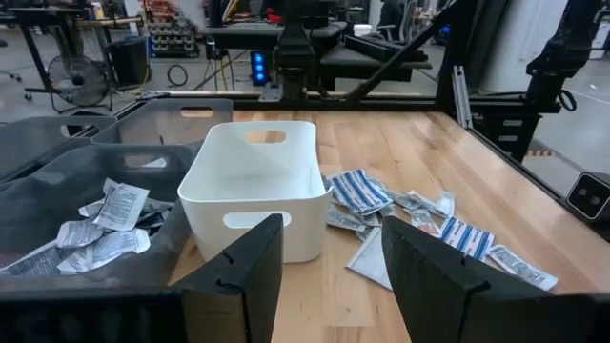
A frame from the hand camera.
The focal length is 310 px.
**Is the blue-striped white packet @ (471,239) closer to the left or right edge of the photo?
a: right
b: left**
a

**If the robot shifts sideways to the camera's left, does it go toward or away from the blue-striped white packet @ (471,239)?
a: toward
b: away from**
b

